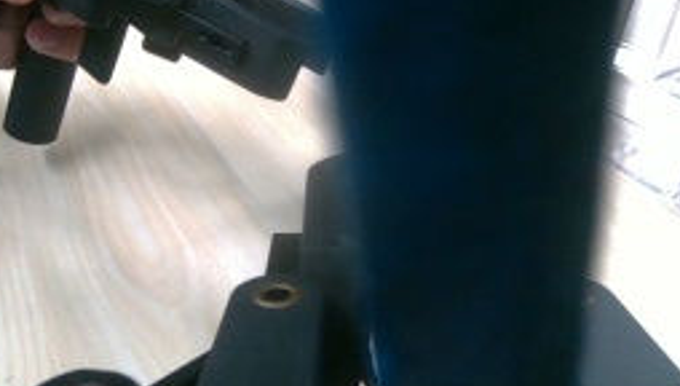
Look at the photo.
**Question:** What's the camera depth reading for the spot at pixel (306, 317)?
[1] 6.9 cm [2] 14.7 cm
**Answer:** 1

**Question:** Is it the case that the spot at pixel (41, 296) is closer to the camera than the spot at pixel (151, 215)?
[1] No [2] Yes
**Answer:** 2

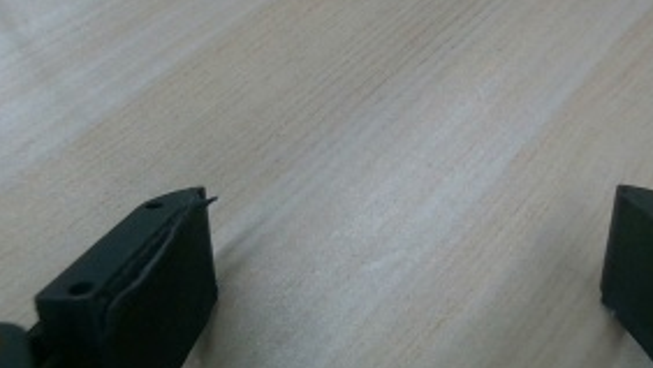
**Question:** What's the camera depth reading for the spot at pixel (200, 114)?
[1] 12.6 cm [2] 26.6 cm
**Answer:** 1

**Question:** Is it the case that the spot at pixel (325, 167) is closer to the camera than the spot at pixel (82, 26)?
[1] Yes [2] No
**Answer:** 1

